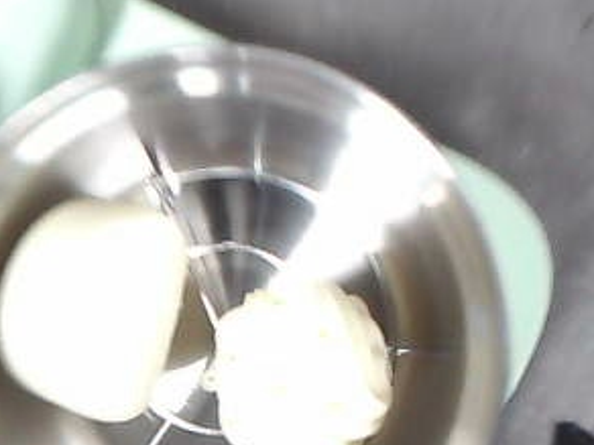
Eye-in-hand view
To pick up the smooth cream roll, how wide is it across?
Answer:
0.051 m
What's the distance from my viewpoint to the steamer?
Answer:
0.280 m
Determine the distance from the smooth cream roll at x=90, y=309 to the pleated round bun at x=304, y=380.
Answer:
0.062 m
